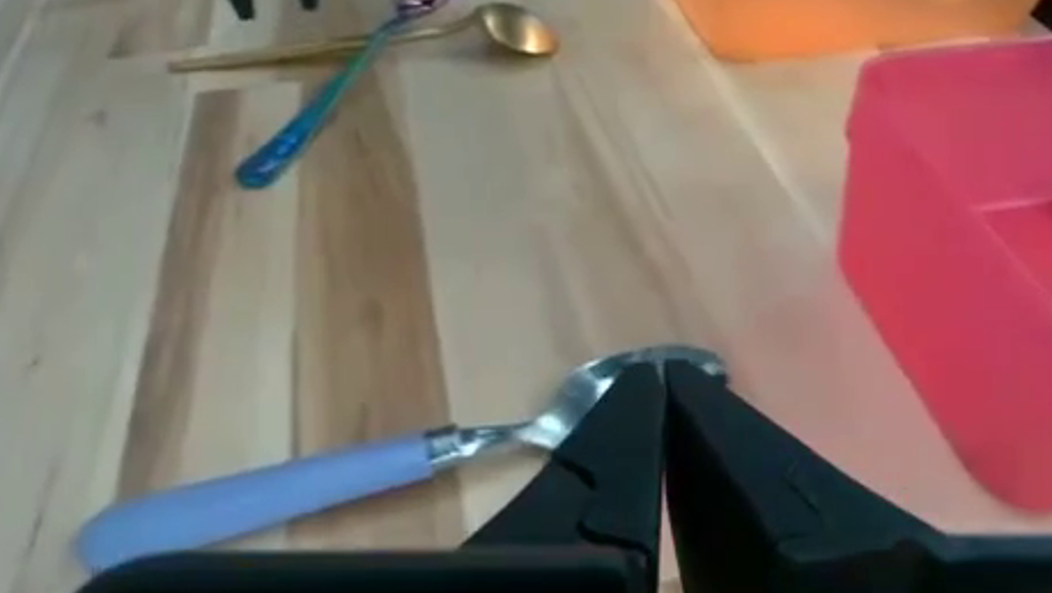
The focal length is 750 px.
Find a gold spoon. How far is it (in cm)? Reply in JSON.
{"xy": [511, 24], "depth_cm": 34.8}
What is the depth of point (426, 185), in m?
0.284
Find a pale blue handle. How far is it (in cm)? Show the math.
Position in the image: (182, 518)
Edges: (79, 543), (428, 461)
Size in pixels = √((428 - 79)² + (543 - 461)²) = 359 px
Actual size ≈ 8.6 cm
Distance from the camera = focal length × actual size / size in pixels = 750 × 8.6 / 359 = 18.0 cm
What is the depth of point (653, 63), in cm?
34.7
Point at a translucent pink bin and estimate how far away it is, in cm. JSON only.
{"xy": [1030, 139], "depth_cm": 26.1}
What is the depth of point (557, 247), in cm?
26.2
